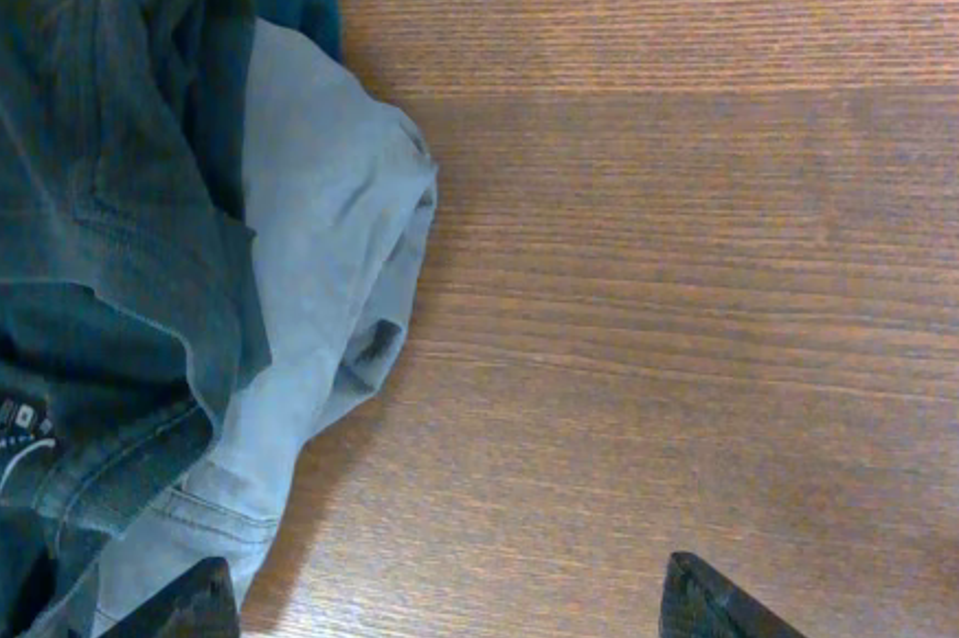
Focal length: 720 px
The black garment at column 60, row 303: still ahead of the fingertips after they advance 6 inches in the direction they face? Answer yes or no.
No
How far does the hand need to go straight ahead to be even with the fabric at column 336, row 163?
6.3 inches
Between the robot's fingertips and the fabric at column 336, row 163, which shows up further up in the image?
The fabric at column 336, row 163
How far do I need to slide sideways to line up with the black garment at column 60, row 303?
Left 4.6 inches
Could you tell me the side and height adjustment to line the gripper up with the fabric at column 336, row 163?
Left 1.5 inches, then up 0.9 inches
